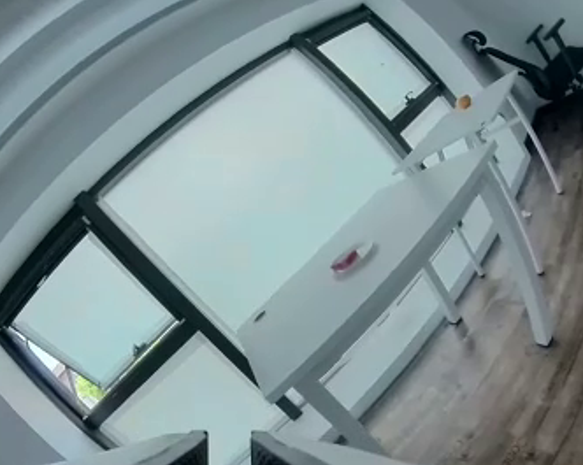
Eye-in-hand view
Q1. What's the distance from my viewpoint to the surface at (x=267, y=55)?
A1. 1.62 metres

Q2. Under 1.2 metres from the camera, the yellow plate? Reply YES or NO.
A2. not in this picture

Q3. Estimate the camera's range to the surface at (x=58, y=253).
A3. 1.04 metres

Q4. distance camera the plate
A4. 0.74 metres

